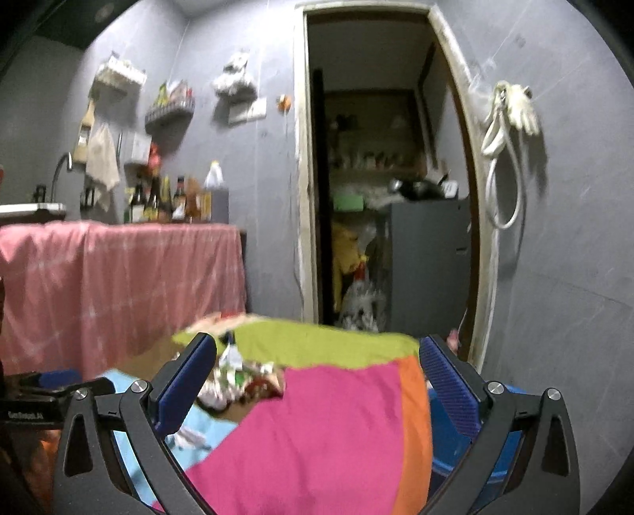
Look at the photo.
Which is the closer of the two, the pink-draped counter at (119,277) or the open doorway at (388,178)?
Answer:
The pink-draped counter.
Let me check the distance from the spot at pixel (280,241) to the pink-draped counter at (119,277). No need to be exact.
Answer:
0.61 m.
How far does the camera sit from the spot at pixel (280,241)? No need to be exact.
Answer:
0.90 m.
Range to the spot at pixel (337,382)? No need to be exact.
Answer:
0.30 m.
